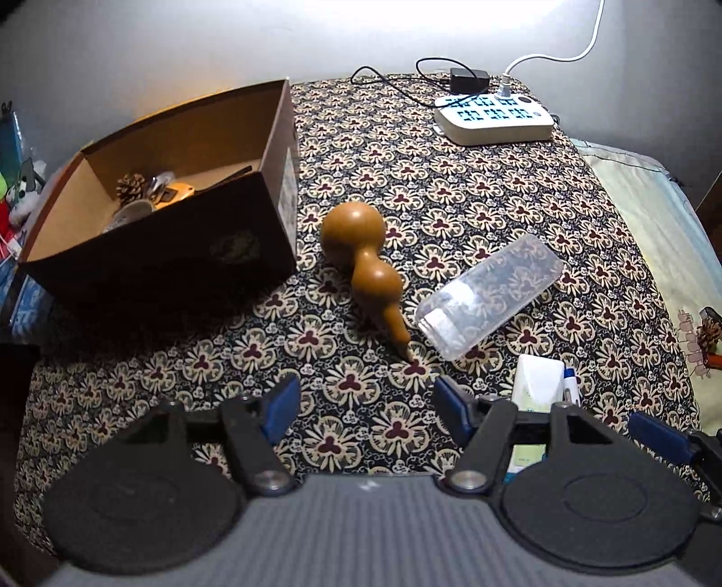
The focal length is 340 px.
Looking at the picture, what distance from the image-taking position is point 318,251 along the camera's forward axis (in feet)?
1.034

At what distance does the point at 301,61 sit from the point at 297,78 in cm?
3.8

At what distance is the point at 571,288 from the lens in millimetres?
280

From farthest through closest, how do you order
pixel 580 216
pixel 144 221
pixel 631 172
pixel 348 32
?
pixel 631 172 → pixel 348 32 → pixel 580 216 → pixel 144 221

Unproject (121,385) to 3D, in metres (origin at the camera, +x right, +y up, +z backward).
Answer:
(-0.241, -0.081, -0.248)

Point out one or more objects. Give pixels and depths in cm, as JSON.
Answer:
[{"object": "glossy tan-brown wooden gourd", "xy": [361, 262], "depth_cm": 25.9}]

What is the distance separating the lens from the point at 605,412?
21.8cm

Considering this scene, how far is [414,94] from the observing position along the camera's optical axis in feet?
1.579

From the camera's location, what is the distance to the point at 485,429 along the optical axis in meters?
0.081

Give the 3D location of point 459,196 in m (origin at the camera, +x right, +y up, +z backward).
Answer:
(0.094, 0.113, -0.346)

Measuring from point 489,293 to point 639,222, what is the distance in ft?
1.612

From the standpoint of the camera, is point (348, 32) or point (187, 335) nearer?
point (187, 335)

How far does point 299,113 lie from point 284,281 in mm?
329

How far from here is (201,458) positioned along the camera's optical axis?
215 millimetres

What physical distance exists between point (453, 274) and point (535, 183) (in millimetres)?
181

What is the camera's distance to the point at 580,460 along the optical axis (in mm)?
55

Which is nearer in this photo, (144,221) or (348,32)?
(144,221)

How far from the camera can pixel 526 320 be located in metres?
0.267
